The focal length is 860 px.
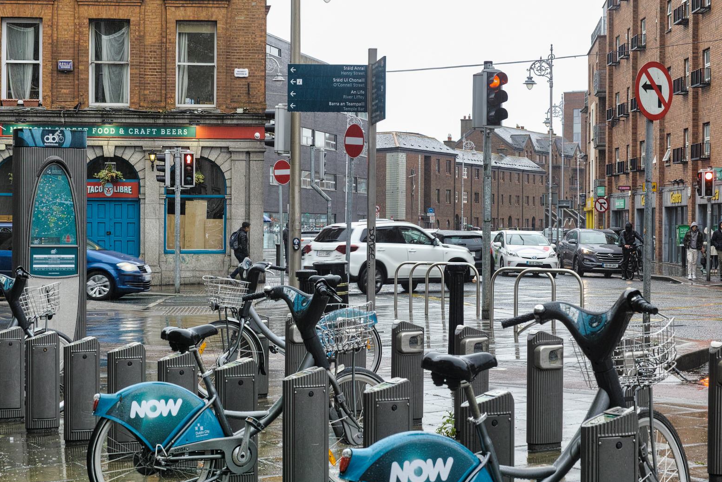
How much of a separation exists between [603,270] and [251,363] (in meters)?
24.2

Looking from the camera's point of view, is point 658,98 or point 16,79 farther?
point 16,79

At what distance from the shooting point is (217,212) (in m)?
26.2

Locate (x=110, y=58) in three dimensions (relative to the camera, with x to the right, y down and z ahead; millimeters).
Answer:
(-7547, -5509, 25987)

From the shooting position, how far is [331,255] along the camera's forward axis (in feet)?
67.1

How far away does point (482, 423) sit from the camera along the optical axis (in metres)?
3.29

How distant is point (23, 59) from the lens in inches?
1017

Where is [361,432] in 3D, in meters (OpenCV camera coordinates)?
(0.00, 1.17, 5.27)

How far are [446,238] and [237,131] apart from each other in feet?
24.9

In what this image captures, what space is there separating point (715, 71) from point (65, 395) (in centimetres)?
3474

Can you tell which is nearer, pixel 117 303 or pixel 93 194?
pixel 117 303

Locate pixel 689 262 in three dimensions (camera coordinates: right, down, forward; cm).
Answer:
(1049, 68, 2744)

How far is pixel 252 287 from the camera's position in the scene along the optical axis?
23.7 ft

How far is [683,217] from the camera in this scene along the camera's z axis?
3879cm

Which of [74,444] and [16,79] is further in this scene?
[16,79]

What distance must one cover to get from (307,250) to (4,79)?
1177 cm

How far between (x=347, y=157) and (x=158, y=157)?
44397 millimetres

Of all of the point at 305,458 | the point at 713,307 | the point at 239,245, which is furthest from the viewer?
the point at 239,245

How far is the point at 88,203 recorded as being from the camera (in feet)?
84.2

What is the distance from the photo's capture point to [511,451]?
14.0ft

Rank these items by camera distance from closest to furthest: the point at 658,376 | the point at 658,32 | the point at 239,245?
the point at 658,376 < the point at 239,245 < the point at 658,32

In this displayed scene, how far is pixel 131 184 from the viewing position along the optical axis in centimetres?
2570

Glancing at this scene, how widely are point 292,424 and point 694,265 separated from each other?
25.6 m
